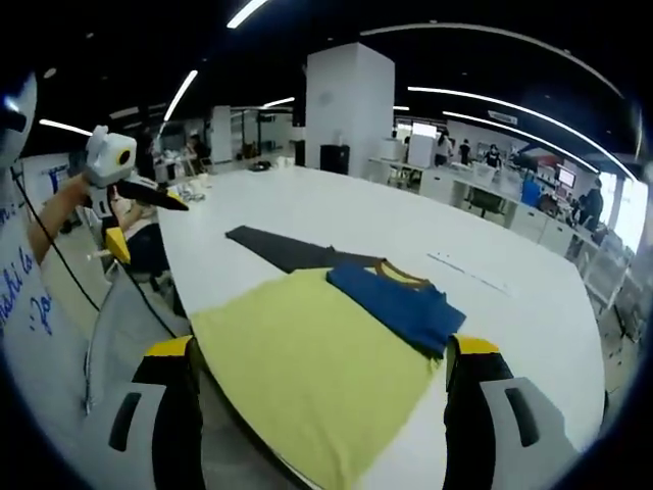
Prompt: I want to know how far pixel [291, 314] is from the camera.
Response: Approximately 36.4 cm

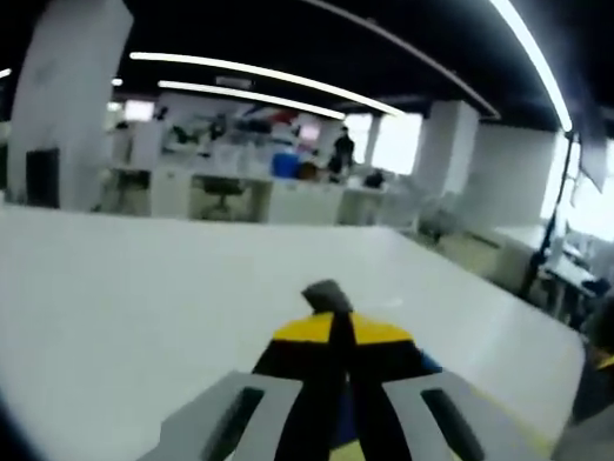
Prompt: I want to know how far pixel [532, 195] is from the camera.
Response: Approximately 311.5 cm

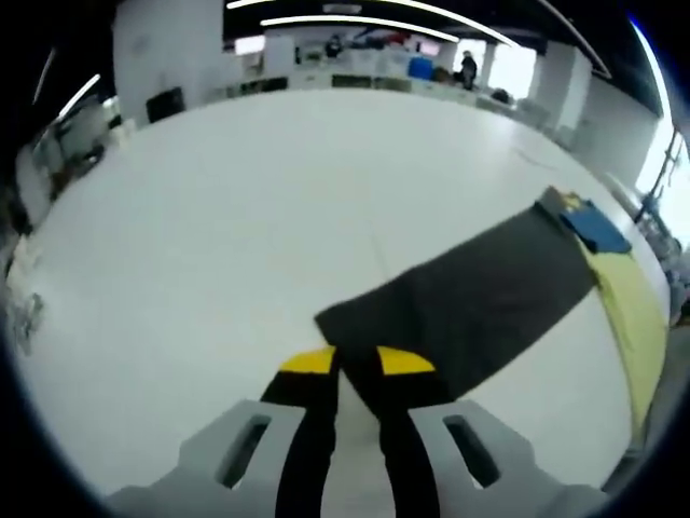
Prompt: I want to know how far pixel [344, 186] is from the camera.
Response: Approximately 22.7 cm

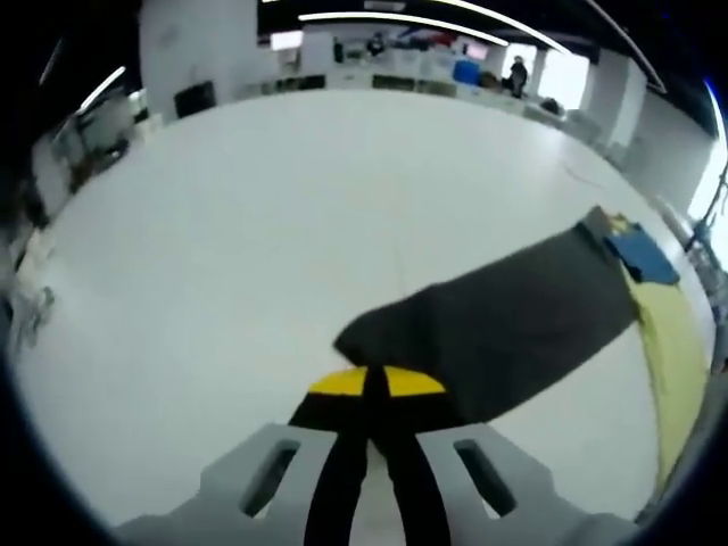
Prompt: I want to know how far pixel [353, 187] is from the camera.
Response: Approximately 23.3 cm

